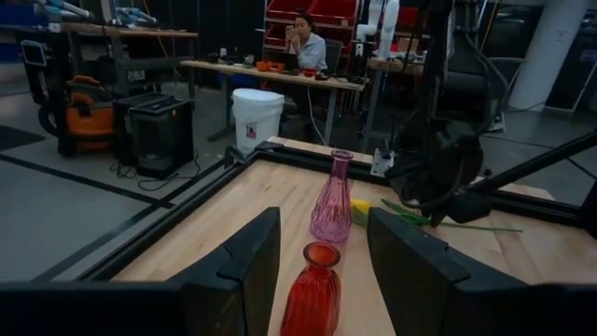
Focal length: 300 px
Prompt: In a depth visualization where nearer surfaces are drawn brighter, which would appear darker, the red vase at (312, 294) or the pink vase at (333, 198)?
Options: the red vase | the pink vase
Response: the pink vase

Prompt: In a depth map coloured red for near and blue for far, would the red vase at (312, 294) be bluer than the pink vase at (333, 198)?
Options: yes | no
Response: no

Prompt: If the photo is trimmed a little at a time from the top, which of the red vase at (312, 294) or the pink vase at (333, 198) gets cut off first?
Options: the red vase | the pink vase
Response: the pink vase

